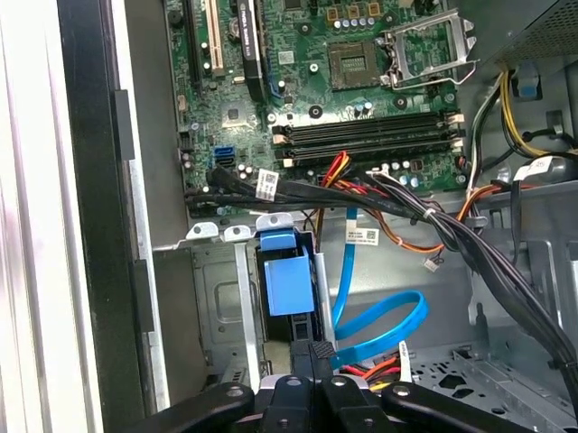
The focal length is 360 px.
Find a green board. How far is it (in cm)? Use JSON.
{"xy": [298, 47], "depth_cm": 31.3}
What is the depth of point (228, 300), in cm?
32.0
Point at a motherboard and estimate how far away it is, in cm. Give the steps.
Position in the image: (284, 87)
Edge pixels: (174, 96), (455, 96)
Span in the image = 455 - 174 = 281 px
Physical span ≈ 24.3 cm
Distance = focal length × physical span / span in the image = 360 × 24.3 / 281 = 31.1 cm
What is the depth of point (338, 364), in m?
0.164
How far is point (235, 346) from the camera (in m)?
0.319
